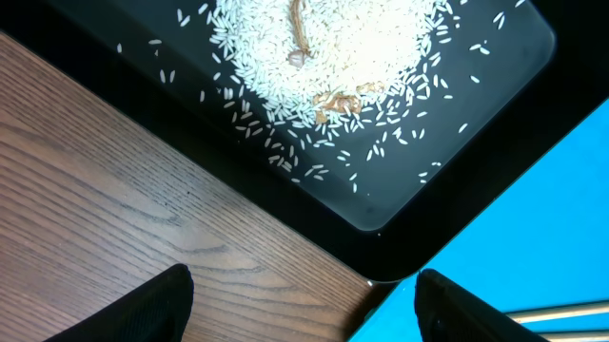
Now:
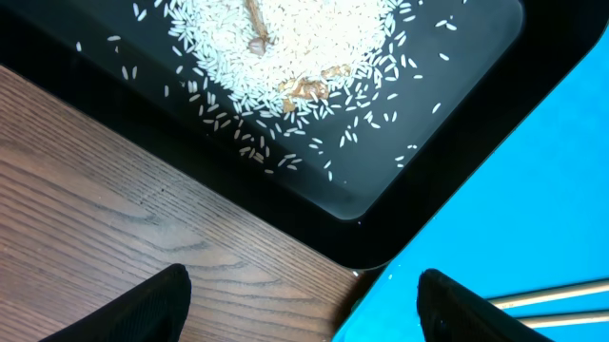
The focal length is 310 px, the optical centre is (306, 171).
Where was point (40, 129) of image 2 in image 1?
[72, 126]
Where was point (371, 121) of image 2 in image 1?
[399, 137]
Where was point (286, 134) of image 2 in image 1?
[316, 145]
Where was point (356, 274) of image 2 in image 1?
[370, 283]
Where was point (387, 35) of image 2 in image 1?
[423, 55]
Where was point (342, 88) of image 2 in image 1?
[374, 104]
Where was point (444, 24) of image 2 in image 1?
[478, 48]
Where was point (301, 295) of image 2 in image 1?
[314, 302]
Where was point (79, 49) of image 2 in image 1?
[119, 51]
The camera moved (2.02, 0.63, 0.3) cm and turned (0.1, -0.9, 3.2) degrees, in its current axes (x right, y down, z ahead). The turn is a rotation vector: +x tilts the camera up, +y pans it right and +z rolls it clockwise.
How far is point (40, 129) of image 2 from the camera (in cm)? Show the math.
Same point in image 1: (72, 126)
Lens distortion: small
Without the rotation = (72, 126) rotated by (-0.1, 0.9, -3.2) degrees = (78, 140)
Parallax in x = 78 − 40 = 38 px
Pixels from centre = 78 − 306 = -228 px
Depth = (focal length × move right − pixels from centre × move ahead) ÷ parallax = (310 × 2.02 − (-228) × 0.3) ÷ 38 = (626.2 − (-68.4)) ÷ 38 = 694.6 ÷ 38 = 18.3 cm
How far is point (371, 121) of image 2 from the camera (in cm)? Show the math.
Same point in image 1: (399, 137)
Lens distortion: small
Without the rotation = (399, 137) rotated by (-0.1, 0.9, -3.2) degrees = (402, 132)
Parallax in x = 402 − 371 = 31 px
Pixels from centre = 402 − 306 = 96 px
Depth = (focal length × move right − pixels from centre × move ahead) ÷ parallax = (310 × 2.02 − 96 × 0.3) ÷ 31 = (626.2 − 28.8) ÷ 31 = 597.4 ÷ 31 = 19.3 cm
